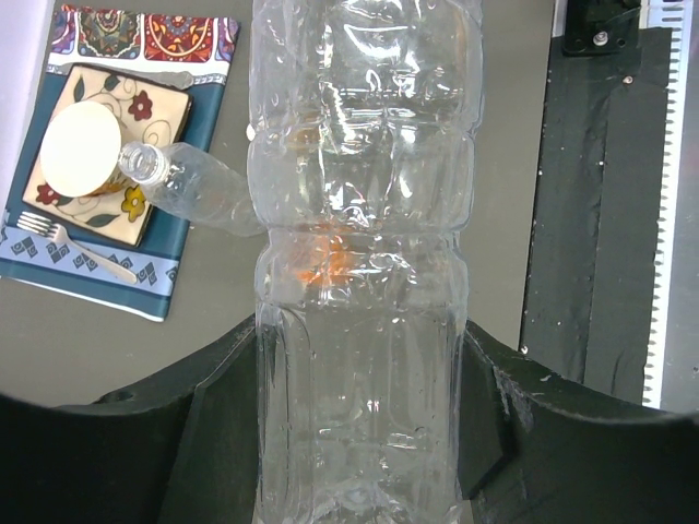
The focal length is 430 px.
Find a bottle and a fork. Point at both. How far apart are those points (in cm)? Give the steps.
Bottle: at (182, 180), depth ≈ 35.3 cm
Fork: at (33, 223), depth ≈ 58.8 cm
Offset across the image ≈ 30.6 cm
Depth offset = 58.8 − 35.3 = 23.5 cm
Straight-line distance = √(offset across the image² + depth offset²) = √(30.6² + 23.5²) = 38.6 cm
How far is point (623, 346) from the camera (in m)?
0.409
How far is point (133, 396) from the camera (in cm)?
7.3
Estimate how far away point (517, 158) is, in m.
0.457
